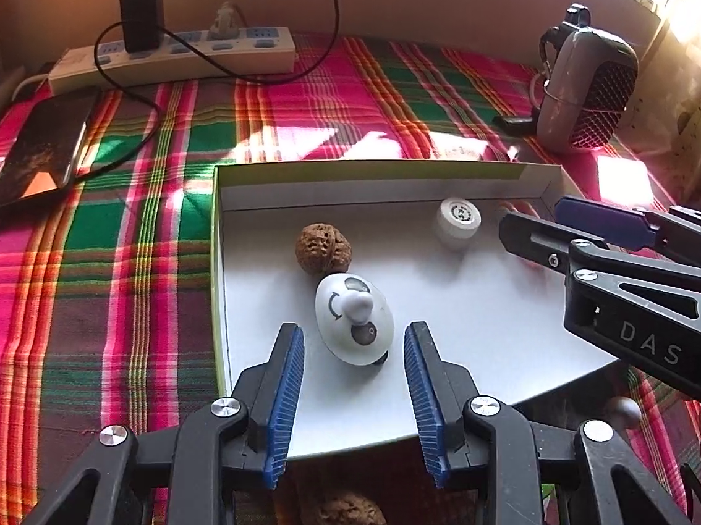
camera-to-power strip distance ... 32.3cm
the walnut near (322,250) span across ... 2.7cm
